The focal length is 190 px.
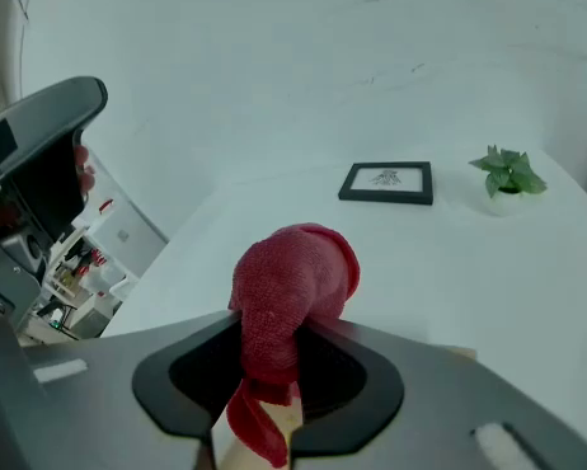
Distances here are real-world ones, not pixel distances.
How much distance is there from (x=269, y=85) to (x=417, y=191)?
34.1 centimetres

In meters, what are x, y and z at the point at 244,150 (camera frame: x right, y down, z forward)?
(-0.124, -0.218, 0.454)

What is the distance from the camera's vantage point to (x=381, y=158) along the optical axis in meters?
0.38

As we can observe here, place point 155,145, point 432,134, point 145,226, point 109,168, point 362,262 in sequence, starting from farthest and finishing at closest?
point 145,226 → point 109,168 → point 155,145 → point 432,134 → point 362,262

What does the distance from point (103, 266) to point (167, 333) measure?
210.8cm

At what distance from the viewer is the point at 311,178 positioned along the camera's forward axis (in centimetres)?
41.9

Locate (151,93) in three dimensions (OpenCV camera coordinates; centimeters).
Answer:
(-39.1, -39.6, 36.8)

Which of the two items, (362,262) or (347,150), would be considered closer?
(362,262)

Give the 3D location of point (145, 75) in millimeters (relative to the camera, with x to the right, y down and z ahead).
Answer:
(-394, -431, 327)

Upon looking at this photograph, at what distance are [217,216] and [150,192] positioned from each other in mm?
562

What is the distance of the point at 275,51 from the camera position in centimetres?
26.9

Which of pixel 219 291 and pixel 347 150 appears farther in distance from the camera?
pixel 347 150

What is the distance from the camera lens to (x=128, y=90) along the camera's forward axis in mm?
363

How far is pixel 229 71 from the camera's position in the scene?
31.2cm

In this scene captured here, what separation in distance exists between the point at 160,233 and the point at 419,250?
1.25 m

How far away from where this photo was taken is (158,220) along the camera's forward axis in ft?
2.96

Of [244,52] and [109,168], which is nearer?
[244,52]

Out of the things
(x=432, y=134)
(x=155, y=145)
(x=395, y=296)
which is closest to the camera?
(x=395, y=296)

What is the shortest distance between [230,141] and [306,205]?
0.28 m

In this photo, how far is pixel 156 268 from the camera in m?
0.38

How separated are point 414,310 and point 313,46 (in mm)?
425

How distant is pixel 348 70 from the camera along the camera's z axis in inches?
10.66

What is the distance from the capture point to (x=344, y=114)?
335mm
